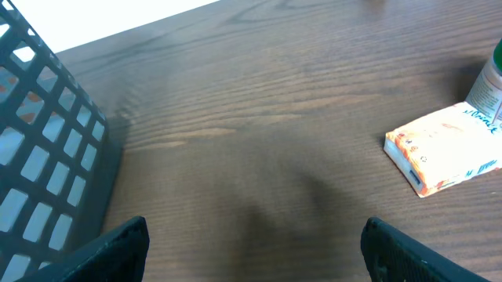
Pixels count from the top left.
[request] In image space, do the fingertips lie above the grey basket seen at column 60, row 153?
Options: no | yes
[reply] no
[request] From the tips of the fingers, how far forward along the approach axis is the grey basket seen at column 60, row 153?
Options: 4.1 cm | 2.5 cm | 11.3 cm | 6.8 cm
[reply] 11.3 cm
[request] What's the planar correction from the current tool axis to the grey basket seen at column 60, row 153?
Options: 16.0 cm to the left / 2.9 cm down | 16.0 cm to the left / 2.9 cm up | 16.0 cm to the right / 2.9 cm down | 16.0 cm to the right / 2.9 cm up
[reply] 16.0 cm to the left / 2.9 cm down
